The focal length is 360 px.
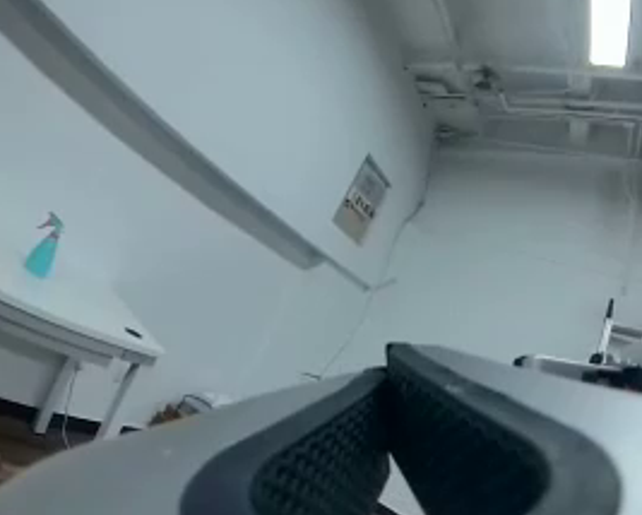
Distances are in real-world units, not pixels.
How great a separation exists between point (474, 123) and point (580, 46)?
1.18 meters

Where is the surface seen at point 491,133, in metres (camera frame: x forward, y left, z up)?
(2.876, -1.527, 1.073)

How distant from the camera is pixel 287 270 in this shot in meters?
2.37

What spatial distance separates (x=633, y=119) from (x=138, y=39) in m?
2.92

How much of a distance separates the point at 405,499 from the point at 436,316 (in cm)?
127.2

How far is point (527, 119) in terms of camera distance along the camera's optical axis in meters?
2.63

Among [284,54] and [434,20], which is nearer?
[284,54]

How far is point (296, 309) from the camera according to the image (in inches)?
97.78

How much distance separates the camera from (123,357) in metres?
1.13

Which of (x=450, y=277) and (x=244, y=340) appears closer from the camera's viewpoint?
(x=244, y=340)

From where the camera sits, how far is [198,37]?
128.7cm

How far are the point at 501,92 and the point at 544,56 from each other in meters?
0.41

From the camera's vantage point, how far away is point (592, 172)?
2.31 metres

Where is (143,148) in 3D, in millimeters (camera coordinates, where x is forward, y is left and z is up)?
(1451, 768, 431)

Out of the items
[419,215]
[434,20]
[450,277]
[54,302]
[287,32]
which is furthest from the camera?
[419,215]

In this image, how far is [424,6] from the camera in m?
1.88

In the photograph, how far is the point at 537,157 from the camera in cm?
259.8

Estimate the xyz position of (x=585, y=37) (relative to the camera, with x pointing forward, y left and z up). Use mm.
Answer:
(1508, -1543, 1233)

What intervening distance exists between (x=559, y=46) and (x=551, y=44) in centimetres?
5.3

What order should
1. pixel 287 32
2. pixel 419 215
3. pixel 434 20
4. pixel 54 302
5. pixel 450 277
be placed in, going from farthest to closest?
pixel 419 215, pixel 450 277, pixel 434 20, pixel 287 32, pixel 54 302

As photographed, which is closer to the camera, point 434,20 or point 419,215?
point 434,20

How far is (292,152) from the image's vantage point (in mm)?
1878

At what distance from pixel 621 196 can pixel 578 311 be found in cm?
96.7
